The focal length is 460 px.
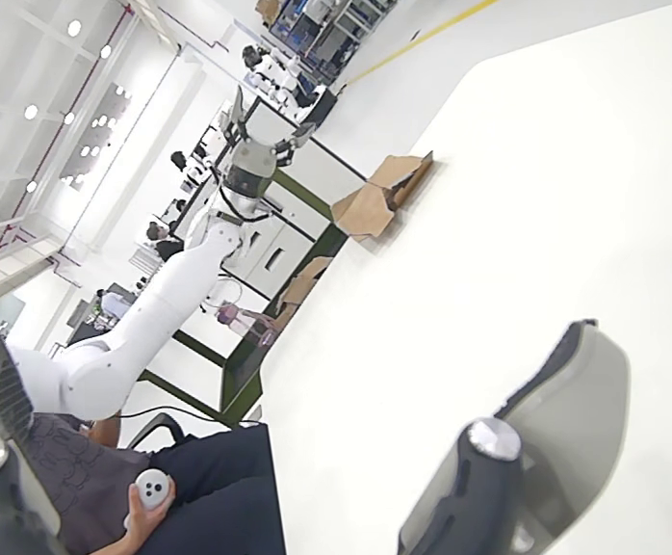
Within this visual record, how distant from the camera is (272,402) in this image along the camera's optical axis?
0.689 metres

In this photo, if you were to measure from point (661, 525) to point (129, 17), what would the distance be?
25.282ft

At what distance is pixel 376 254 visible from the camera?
0.651 meters

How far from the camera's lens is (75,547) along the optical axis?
0.752 meters

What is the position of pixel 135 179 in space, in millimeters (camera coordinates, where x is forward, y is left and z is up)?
(6066, 2783, 1383)

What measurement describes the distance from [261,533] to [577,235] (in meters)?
0.692

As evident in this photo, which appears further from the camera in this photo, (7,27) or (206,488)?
(7,27)

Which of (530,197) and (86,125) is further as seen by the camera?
(86,125)

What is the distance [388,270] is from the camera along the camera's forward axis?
60.0 cm

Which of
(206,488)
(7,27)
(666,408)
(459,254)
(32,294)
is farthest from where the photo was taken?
(32,294)

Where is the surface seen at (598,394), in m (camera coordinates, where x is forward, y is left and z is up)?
(0.086, -0.046, -0.021)

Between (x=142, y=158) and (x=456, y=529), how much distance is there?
22.253 feet

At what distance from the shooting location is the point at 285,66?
5.042 metres

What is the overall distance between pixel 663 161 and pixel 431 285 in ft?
0.715

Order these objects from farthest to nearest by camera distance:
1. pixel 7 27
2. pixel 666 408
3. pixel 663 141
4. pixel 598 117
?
1. pixel 7 27
2. pixel 598 117
3. pixel 663 141
4. pixel 666 408

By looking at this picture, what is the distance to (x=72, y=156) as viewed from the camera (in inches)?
238.71

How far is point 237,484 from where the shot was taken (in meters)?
0.821

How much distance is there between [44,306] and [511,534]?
6784mm

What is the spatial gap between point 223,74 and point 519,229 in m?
6.494

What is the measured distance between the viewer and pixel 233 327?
4.279 ft

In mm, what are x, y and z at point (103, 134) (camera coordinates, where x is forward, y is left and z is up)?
(6093, 3274, 2052)

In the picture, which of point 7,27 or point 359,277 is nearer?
point 359,277

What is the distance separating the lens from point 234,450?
0.878 meters
